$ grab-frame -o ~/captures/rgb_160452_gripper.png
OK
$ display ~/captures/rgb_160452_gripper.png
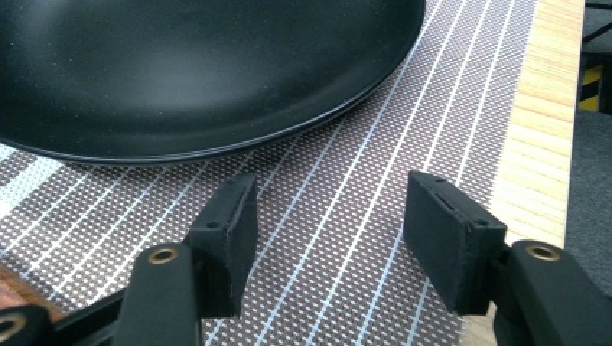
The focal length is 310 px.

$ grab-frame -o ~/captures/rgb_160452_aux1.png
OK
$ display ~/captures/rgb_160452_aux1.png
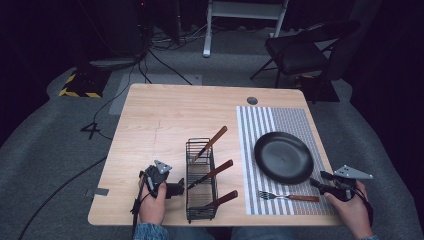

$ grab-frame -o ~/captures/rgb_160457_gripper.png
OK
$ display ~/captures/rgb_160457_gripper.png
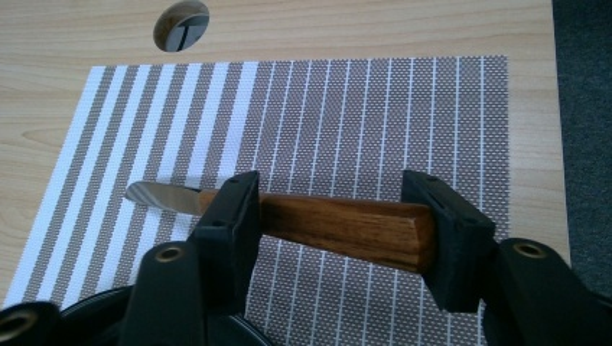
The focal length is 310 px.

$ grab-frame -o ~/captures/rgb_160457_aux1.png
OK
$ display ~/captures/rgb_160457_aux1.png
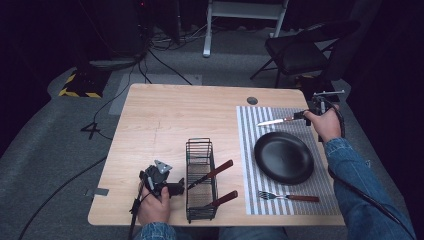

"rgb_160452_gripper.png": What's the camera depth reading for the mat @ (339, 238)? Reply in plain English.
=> It's about 107 millimetres away.
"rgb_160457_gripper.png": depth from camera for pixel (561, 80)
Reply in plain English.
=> Roughly 791 millimetres from the viewpoint.
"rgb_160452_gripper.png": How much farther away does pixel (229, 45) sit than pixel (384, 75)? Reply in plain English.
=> It's 41 millimetres deeper.
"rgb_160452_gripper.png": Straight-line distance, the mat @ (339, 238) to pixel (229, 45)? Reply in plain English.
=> It's about 109 millimetres.
